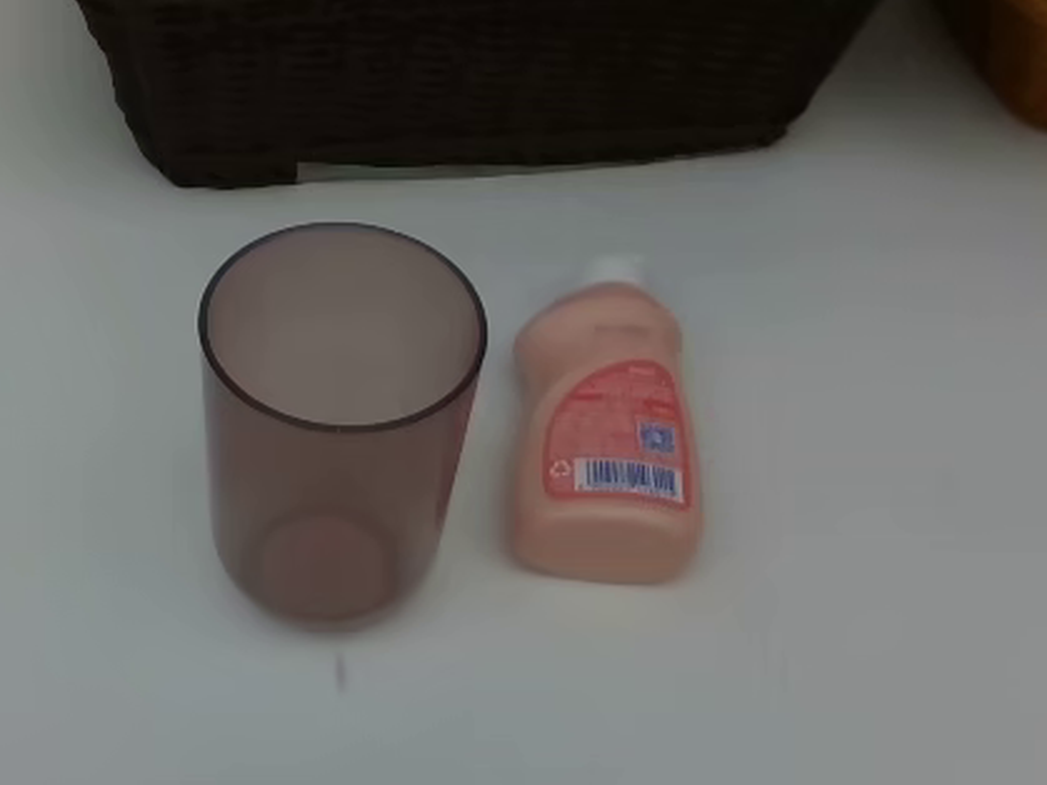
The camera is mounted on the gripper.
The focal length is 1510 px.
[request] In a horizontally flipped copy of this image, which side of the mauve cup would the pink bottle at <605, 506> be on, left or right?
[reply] left
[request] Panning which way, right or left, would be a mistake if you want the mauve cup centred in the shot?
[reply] right
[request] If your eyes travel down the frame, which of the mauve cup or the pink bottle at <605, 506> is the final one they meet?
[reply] the pink bottle
